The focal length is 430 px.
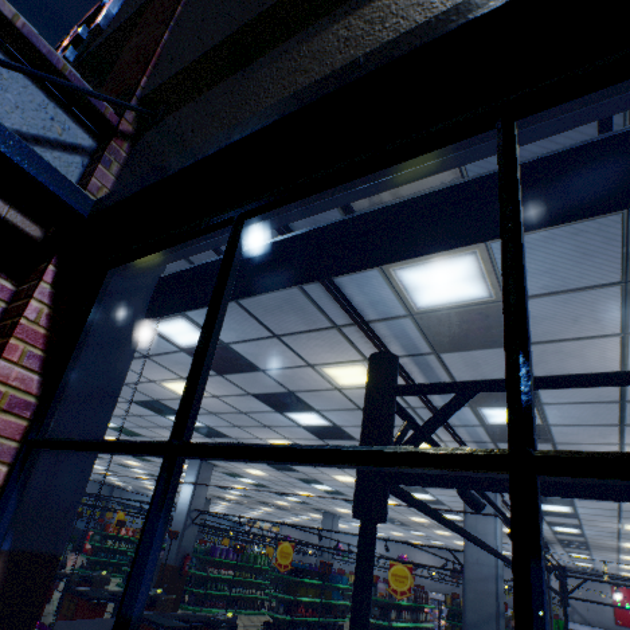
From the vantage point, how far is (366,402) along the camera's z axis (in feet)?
7.13

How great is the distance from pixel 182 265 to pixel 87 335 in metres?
2.26

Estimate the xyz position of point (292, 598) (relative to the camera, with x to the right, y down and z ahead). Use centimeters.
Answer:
(-77, 955, 1353)

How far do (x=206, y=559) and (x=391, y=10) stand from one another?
18351 mm

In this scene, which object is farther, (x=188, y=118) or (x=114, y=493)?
(x=114, y=493)

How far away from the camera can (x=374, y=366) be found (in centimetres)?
225

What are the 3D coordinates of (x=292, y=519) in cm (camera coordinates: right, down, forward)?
(-165, 1444, 2890)

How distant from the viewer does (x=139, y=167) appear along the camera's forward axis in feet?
8.78

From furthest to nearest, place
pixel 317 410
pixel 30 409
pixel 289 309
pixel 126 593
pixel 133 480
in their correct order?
1. pixel 133 480
2. pixel 317 410
3. pixel 289 309
4. pixel 30 409
5. pixel 126 593

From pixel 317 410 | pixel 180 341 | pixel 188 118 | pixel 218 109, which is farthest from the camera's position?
pixel 317 410

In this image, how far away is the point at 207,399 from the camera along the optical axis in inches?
329

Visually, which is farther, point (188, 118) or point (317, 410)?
point (317, 410)

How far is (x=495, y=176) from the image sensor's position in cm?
175

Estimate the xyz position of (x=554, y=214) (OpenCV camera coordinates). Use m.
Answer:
(0.77, -0.32, 1.54)

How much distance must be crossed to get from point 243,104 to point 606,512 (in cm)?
1319

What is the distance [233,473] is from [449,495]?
7.90 m

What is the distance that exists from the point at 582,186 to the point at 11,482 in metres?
2.64

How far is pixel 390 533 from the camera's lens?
25.7 meters

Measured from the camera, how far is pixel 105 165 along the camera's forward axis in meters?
2.71

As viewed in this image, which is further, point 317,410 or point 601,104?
point 317,410

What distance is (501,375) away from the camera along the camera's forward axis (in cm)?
560

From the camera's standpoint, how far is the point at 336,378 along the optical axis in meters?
6.45

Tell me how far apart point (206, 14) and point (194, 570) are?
18027mm
